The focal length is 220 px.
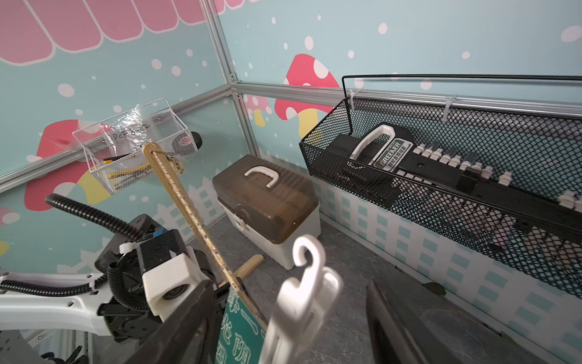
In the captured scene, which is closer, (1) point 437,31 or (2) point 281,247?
(1) point 437,31

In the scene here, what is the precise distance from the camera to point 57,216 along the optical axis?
0.613 meters

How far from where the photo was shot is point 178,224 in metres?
0.867

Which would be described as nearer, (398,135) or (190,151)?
(398,135)

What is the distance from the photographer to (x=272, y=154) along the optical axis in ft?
2.926

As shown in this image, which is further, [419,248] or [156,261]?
[419,248]

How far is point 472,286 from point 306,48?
2.109 feet

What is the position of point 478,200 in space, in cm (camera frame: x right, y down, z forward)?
(23.0, 2.0, 27.0)

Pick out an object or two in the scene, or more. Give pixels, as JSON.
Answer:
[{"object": "white clip", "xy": [298, 307]}, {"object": "string", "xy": [192, 214]}]

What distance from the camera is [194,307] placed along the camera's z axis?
8.0 centimetres

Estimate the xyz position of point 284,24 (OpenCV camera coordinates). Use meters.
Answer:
(-0.017, -0.370, 0.529)

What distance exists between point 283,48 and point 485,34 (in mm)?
426

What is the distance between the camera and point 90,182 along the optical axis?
0.636m

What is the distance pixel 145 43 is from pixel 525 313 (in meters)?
1.105

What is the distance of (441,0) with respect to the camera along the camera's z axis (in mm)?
305

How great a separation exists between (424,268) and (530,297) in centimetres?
18.9

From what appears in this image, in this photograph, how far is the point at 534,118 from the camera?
268 mm

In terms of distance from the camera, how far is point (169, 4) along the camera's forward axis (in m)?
0.621
